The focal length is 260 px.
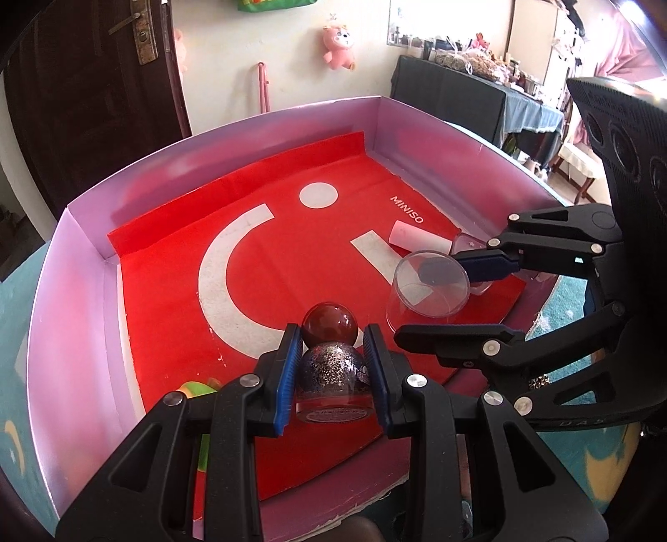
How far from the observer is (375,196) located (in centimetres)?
20.9

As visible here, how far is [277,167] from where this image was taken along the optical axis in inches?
8.08

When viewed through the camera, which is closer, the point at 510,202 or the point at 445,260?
the point at 445,260

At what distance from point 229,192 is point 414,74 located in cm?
133.5

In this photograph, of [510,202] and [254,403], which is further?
[510,202]

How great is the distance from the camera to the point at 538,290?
5.02 inches

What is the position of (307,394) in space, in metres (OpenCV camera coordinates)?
(-0.009, 0.047, 0.086)

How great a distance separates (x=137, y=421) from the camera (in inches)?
3.71

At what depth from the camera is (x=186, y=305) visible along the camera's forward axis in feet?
0.47

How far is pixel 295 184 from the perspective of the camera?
8.46 inches

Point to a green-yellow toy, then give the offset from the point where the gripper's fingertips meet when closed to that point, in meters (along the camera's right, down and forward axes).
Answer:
[196,388], offset (-0.056, 0.016, -0.042)

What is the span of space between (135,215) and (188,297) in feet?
0.29

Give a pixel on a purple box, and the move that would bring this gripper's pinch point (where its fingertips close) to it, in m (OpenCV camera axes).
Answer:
(250, 142), offset (-0.065, -0.134, 0.053)

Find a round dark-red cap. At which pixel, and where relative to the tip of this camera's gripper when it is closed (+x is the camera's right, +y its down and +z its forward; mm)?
[329, 323], offset (0, -10, -24)

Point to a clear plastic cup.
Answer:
(430, 288)

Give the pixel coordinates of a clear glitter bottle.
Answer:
(334,371)

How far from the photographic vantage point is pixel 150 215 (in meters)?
0.16

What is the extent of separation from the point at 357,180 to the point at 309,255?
0.303 ft

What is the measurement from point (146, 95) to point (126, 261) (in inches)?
27.46

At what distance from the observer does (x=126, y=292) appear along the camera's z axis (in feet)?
0.48

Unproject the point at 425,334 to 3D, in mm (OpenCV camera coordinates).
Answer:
(40, 30, 103)

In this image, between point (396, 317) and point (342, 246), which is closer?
point (396, 317)
